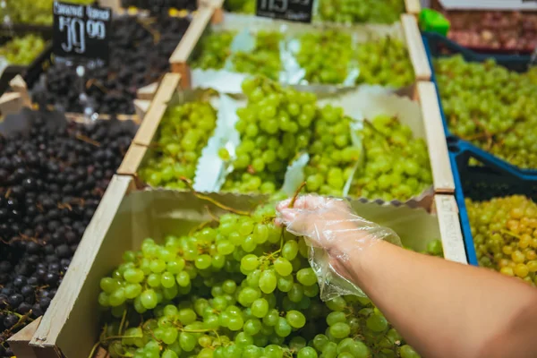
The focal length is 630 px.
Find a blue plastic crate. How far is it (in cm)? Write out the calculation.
Position in the image: (470, 55)
Edge pixels: (432, 32), (529, 174)
Apparent size = √((529 - 432)² + (174 - 32)²) = 172 px
Physical size ≈ 29.4 cm
Distance from the camera = focal length × physical size / apparent size = 630 × 29.4 / 172 = 107.7 cm
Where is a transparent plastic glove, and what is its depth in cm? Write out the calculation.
Position in the image: (332, 238)
Edge pixels: (298, 198), (364, 295)
Apparent size = √((364 - 298)² + (295 - 198)²) = 117 px
Physical size ≈ 10.6 cm
Distance from the camera = focal length × physical size / apparent size = 630 × 10.6 / 117 = 57.1 cm
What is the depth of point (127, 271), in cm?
63.6
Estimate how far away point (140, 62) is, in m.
1.051
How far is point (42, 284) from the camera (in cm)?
67.8
